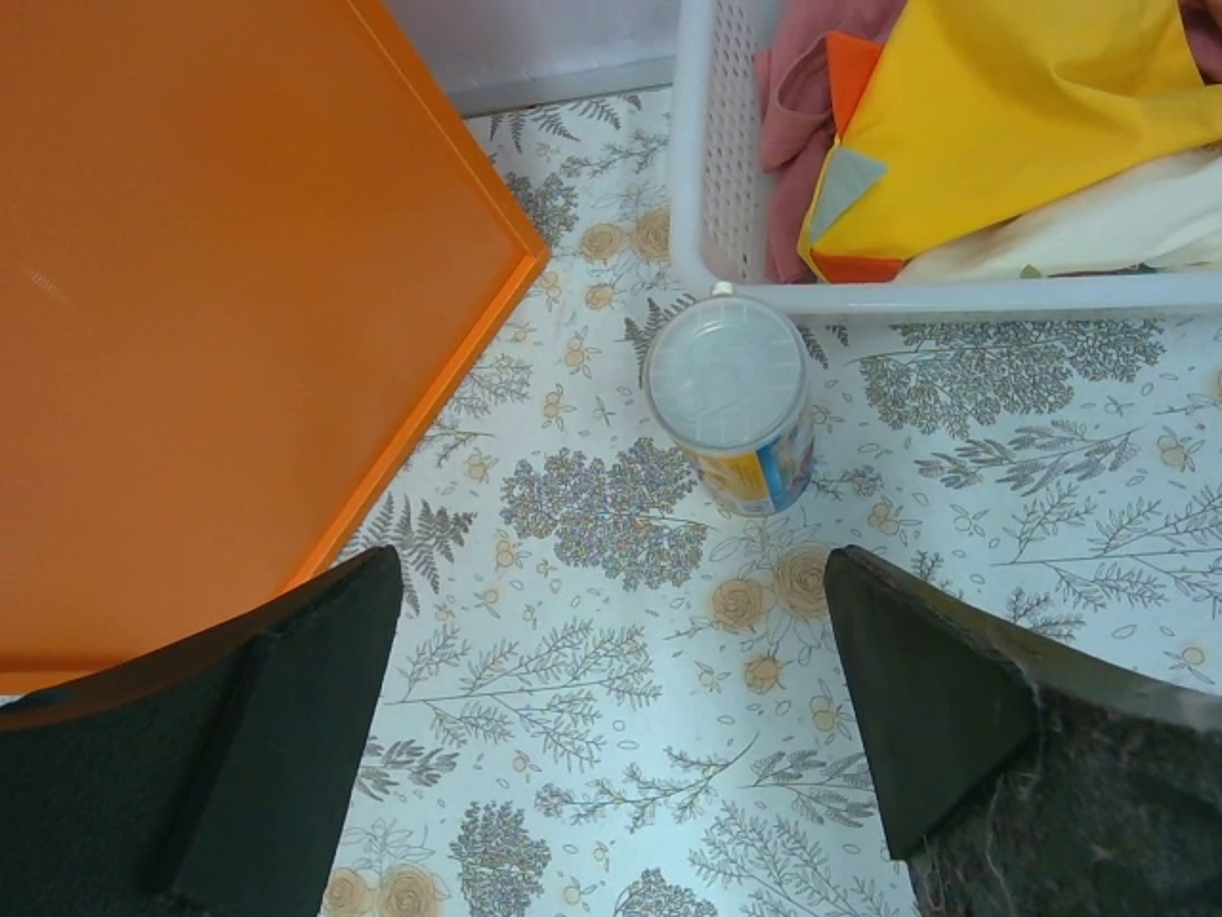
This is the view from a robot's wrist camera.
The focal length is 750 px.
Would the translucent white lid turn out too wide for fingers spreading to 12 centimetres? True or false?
False
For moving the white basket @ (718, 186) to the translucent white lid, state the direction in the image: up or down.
Down
